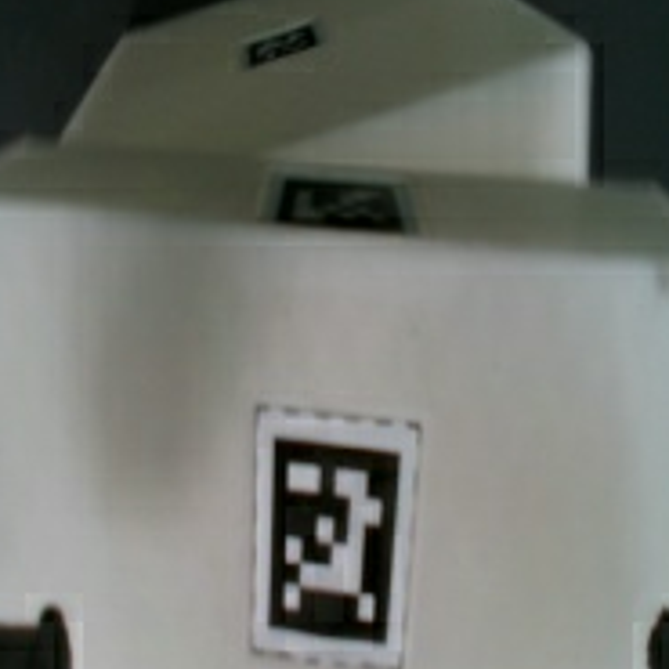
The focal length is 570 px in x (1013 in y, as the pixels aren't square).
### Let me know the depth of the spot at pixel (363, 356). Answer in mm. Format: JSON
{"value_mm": 85}

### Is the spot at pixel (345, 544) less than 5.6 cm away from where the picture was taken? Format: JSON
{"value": false}

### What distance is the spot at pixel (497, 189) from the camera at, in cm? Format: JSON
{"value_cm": 11.0}

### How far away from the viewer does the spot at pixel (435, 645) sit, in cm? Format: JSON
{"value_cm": 9.4}

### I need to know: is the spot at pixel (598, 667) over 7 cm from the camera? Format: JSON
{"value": true}

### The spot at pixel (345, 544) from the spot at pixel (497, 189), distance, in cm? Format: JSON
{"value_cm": 4.9}

